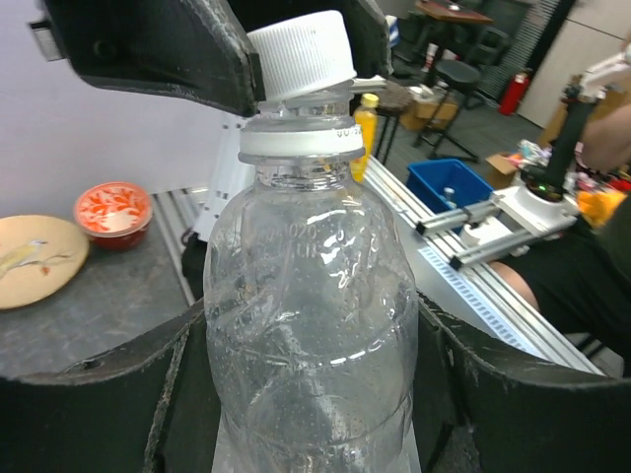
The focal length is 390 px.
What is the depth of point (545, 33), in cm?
344.0
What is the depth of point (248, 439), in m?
0.108
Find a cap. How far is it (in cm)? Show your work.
Location: (306, 54)
Endpoints: (261, 67), (348, 42)
Apparent size = √((348 - 261)² + (67 - 42)²) = 91 px
Real size ≈ 2.0 cm
Distance = focal length · real size / apparent size = 390 · 2.0 / 91 = 8.6 cm
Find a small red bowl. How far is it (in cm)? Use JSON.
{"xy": [112, 212], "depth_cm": 67.9}
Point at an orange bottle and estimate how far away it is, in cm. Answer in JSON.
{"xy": [365, 115], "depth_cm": 82.9}
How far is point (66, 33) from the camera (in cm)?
11.4
